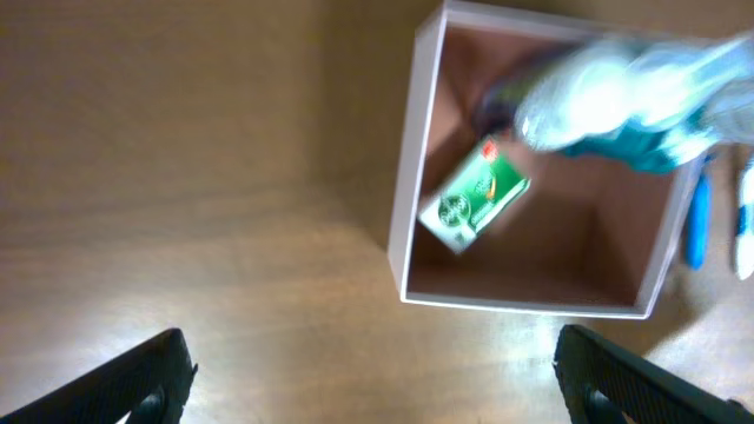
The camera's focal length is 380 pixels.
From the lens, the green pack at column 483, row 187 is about 31.8 cm away.
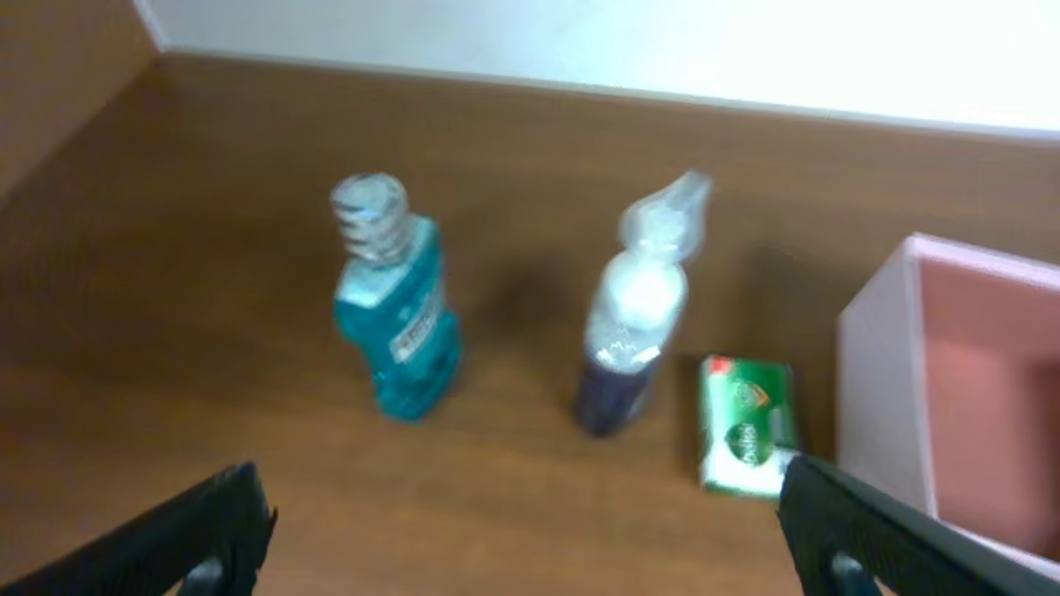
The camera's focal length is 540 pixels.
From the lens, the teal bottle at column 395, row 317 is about 27.6 cm away.
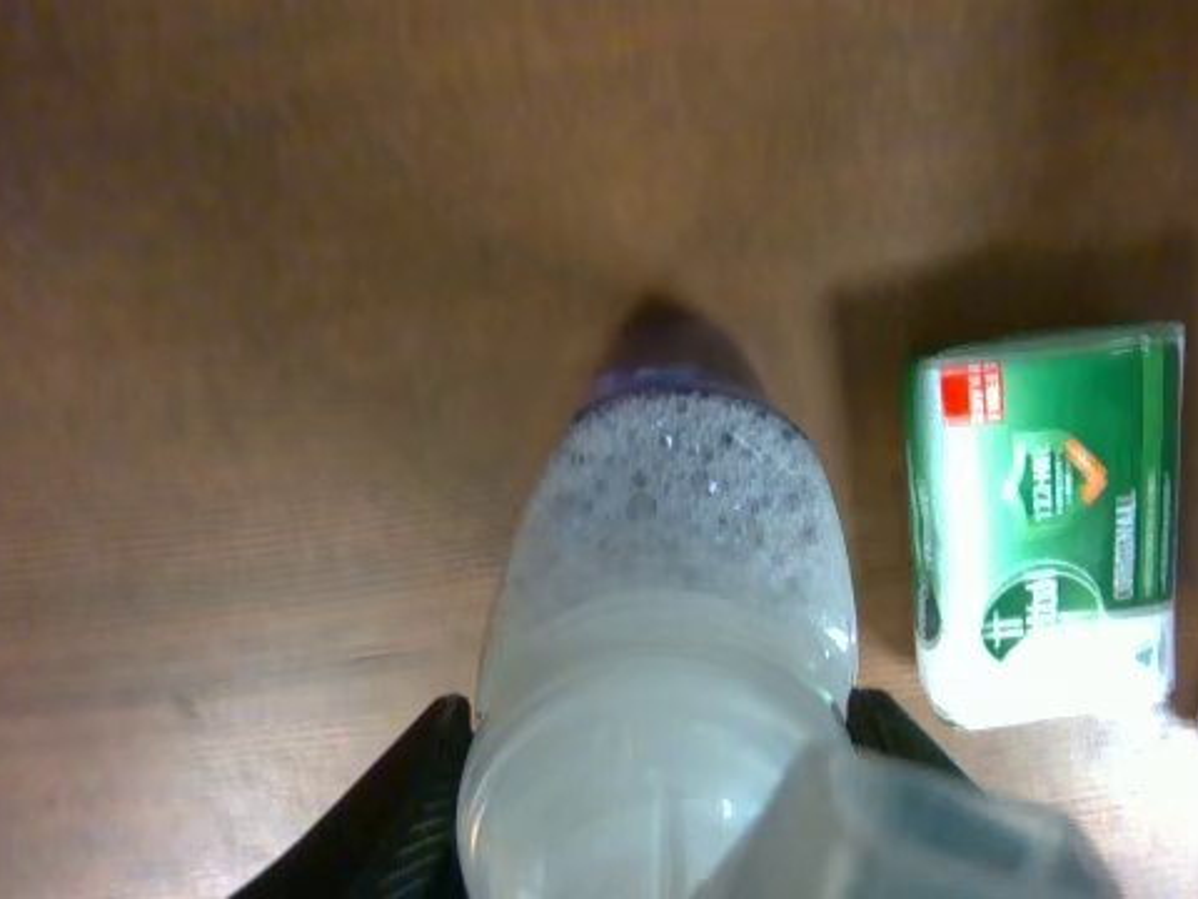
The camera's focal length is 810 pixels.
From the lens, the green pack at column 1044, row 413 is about 16.9 cm away.
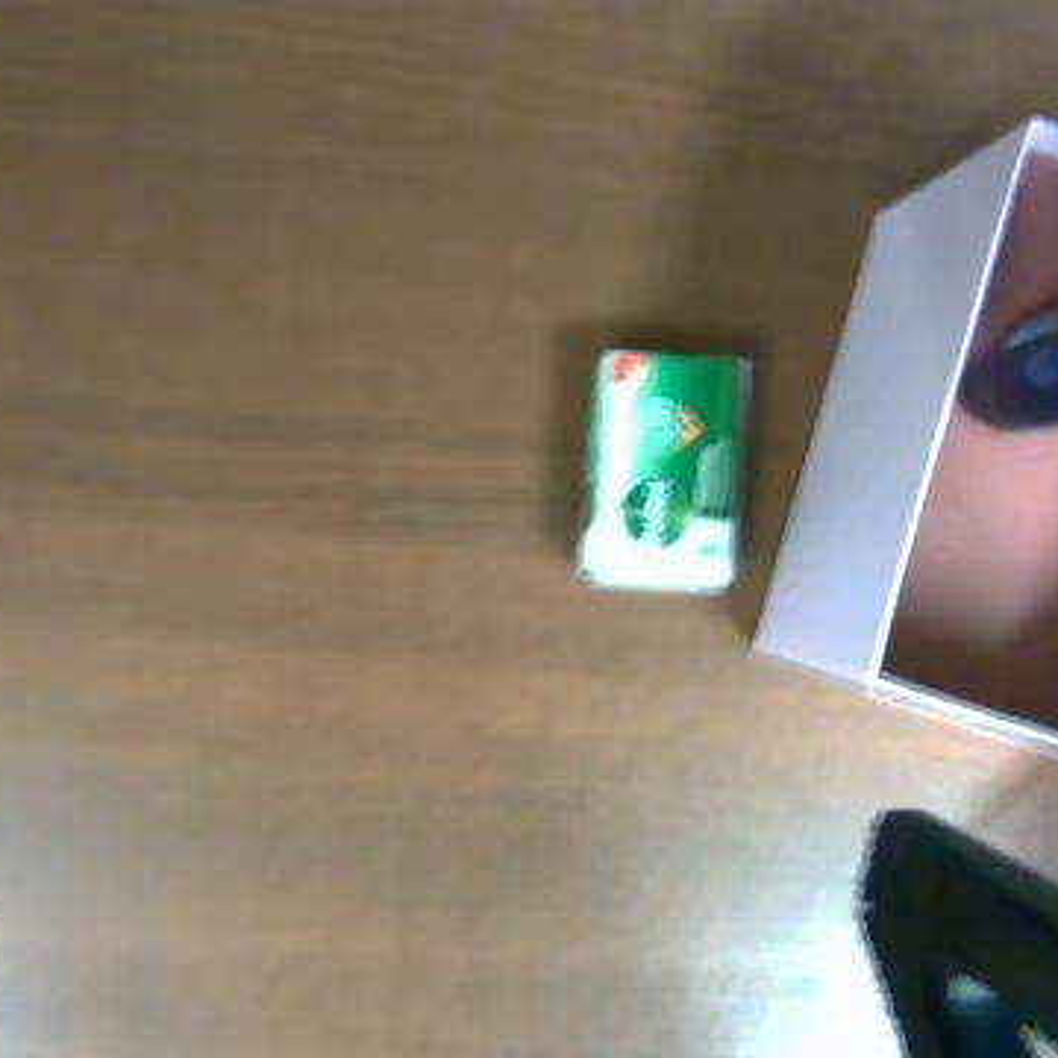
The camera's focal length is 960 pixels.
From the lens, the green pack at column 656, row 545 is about 36.3 cm away.
